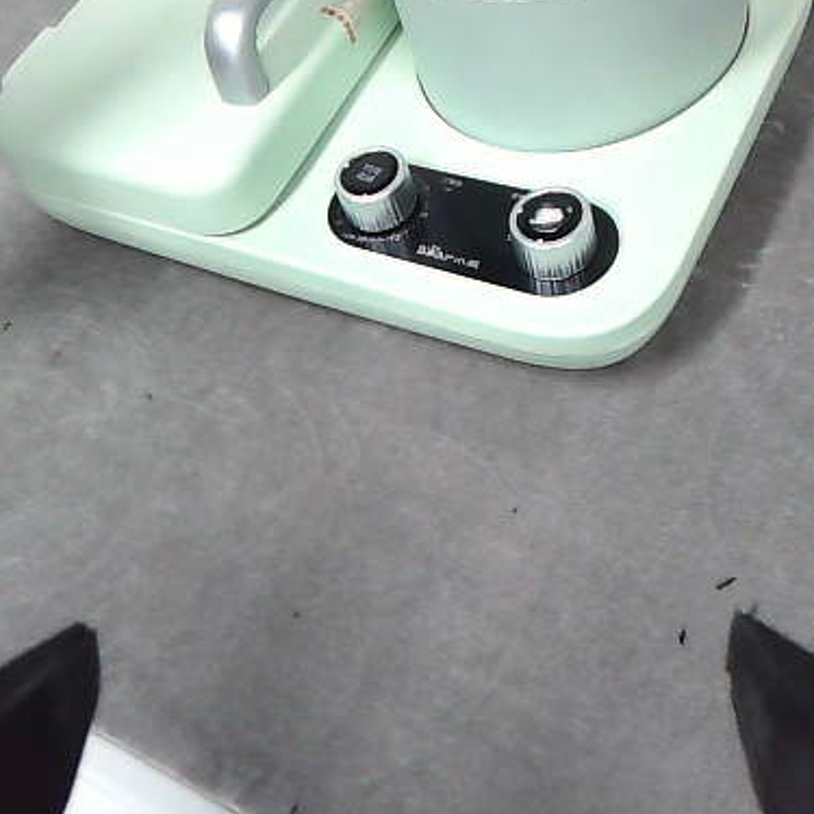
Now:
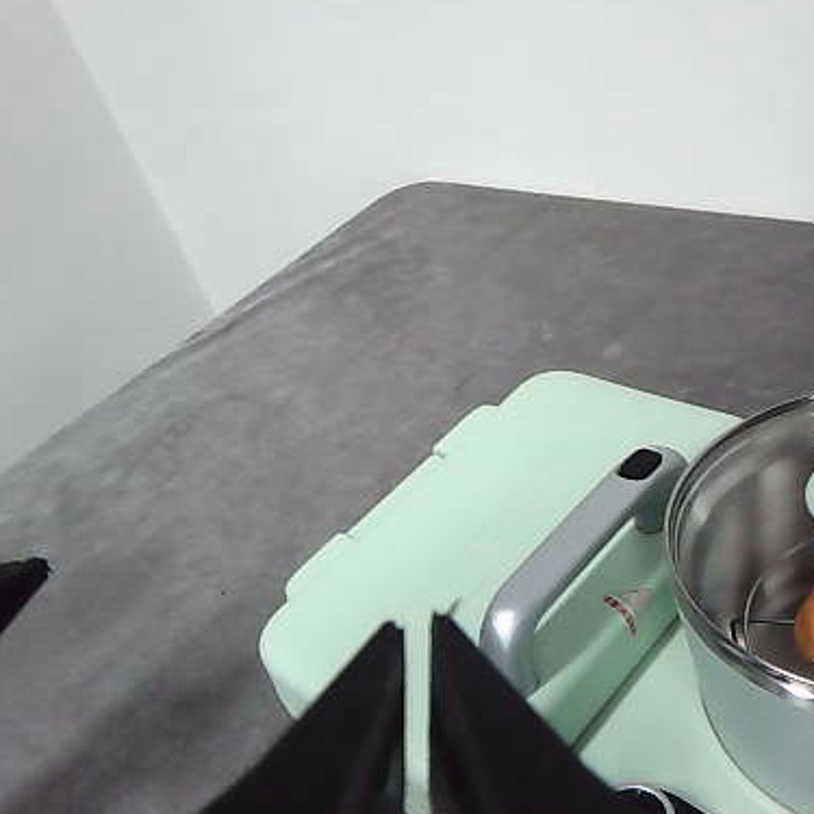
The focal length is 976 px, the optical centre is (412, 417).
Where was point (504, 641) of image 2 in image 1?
[229, 48]
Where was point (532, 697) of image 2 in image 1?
[264, 102]
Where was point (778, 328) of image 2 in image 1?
out of view
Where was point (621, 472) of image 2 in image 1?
out of view
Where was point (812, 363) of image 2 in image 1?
out of view
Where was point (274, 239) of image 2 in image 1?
out of view
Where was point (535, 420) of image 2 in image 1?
out of view
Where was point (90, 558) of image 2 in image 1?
out of view
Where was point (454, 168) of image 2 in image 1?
out of view
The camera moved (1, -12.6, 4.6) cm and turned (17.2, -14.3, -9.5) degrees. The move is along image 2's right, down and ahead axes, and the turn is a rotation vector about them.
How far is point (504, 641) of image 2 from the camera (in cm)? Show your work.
Match in image 1: (229, 48)
Lens distortion: small
Corrected for the turn = (229, 48) rotated by (-17.2, 14.3, 9.5) degrees = (515, 356)
Shift in y = 356 - 641 = -285 px
Pixels from centre = 356 - 417 = -61 px
Depth = (focal length * move down - pixels from centre * move ahead) / shift = (976 * (-12.6) - (-61) * 4.6) / (-285) = (-12297.6 - (-280.6)) / (-285) = -12017 / (-285) = 42.2 cm
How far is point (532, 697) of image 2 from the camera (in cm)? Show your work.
Match in image 1: (264, 102)
Lens distortion: small
Corrected for the turn = (264, 102) rotated by (-17.2, 14.3, 9.5) degrees = (539, 407)
Shift in y = 407 - 697 = -290 px
Pixels from centre = 407 - 417 = -10 px
Depth = (focal length * move down - pixels from centre * move ahead) / shift = (976 * (-12.6) - (-10) * 4.6) / (-290) = (-12297.6 - (-46)) / (-290) = -12251.6 / (-290) = 42.2 cm
